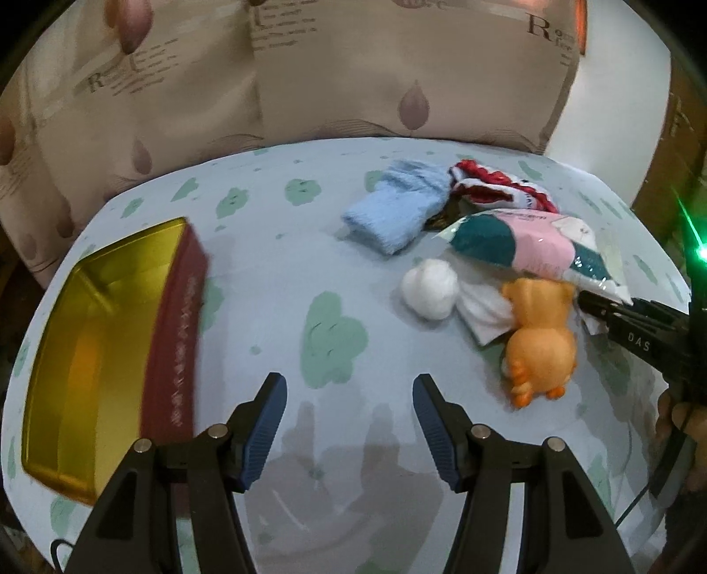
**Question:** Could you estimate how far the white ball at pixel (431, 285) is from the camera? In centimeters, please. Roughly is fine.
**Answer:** 16cm

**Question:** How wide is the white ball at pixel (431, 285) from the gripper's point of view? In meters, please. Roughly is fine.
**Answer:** 0.04m

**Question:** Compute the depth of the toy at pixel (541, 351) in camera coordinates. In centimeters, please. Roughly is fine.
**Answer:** 13cm

